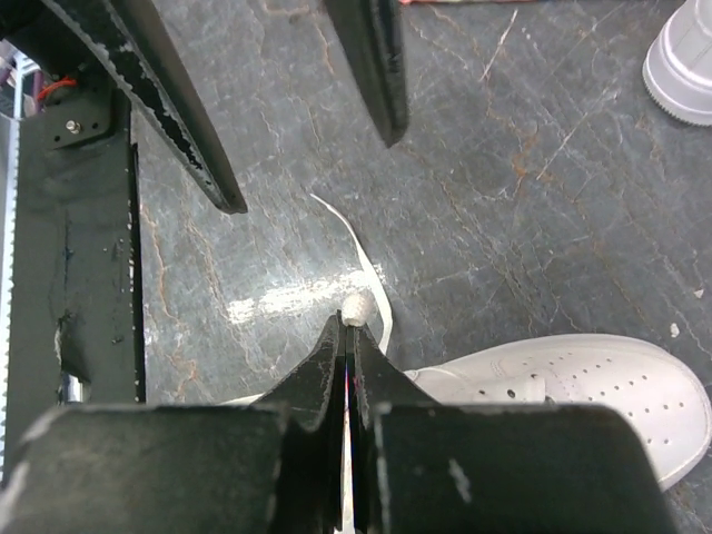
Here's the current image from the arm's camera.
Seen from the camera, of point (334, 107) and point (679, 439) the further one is point (334, 107).
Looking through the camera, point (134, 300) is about 34.2 centimetres away.
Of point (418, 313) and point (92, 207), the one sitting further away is point (92, 207).
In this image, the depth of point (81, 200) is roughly 37.6 centimetres.
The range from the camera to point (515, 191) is 29.5 centimetres.
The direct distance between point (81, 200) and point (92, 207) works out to 1.5 centimetres.
